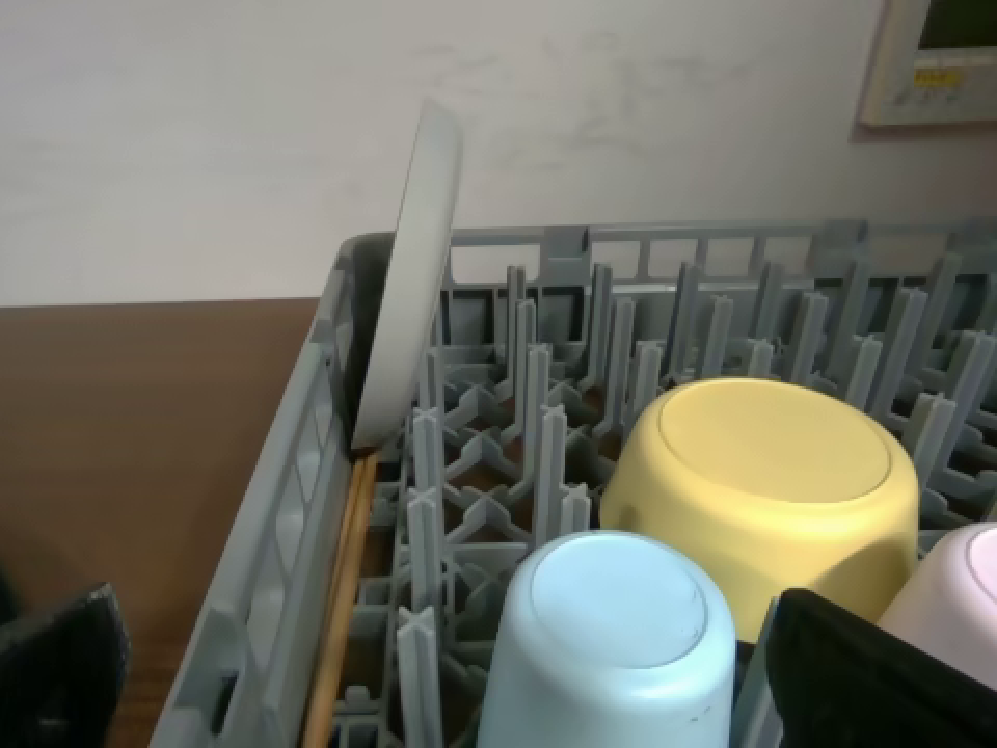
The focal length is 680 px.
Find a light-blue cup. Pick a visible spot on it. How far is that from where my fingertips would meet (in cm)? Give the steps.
Where the fingertips would meet: pixel (441, 620), depth ≈ 9.5 cm
Light-blue cup: pixel (611, 663), depth ≈ 15.3 cm
Forward = object depth − fingertip depth = 15.3 − 9.5 = 5.8 cm
Right of the fingertips ≈ 3.9 cm
Down from the fingertips ≈ 3.2 cm
Distance = √(forward² + right² + down²) = √(5.8² + 3.9² + 3.2²) = 7.7 cm
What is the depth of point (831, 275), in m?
0.458
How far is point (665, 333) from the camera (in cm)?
48.1
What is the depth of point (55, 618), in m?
0.080
